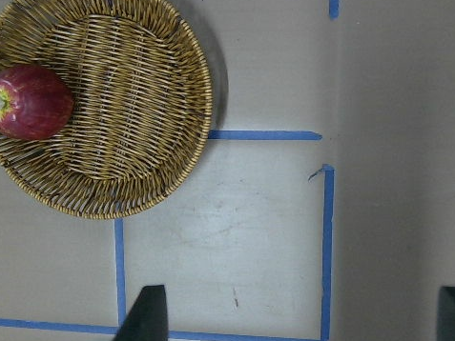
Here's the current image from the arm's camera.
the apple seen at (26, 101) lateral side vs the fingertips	left
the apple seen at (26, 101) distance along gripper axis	26.7 cm
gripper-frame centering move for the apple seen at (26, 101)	left 23.9 cm and up 3.2 cm
